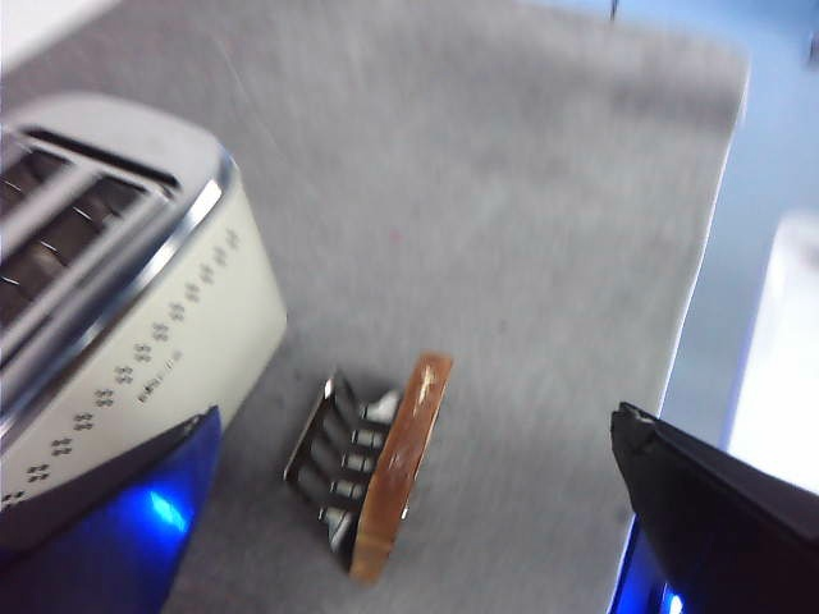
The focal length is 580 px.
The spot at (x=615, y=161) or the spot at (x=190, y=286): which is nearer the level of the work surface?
spot at (x=615, y=161)
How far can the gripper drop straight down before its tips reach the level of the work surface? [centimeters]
27.1
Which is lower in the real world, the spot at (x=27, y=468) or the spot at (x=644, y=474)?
spot at (x=27, y=468)
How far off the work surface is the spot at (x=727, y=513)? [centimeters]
31.7
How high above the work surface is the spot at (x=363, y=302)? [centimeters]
0.0
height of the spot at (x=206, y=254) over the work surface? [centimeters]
15.6
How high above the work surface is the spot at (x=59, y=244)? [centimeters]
16.3
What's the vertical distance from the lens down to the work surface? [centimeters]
39.6
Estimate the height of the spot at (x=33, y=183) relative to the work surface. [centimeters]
16.1
